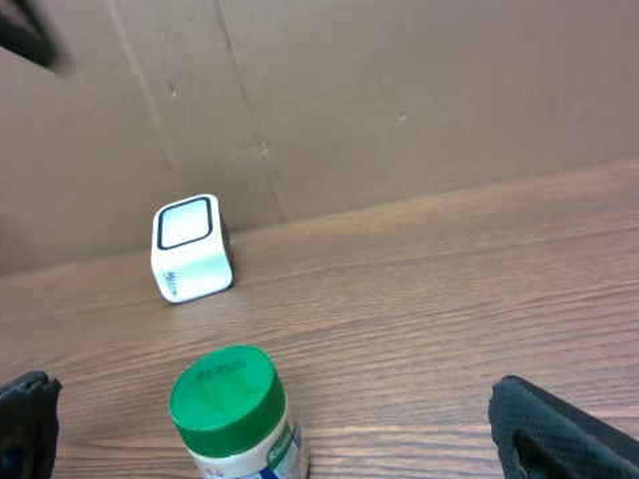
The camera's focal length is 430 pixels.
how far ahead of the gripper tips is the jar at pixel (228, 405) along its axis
10.7 cm.
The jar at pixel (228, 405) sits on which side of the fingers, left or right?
Left.
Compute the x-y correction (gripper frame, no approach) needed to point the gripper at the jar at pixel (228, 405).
3.2 cm left, 11.3 cm down.
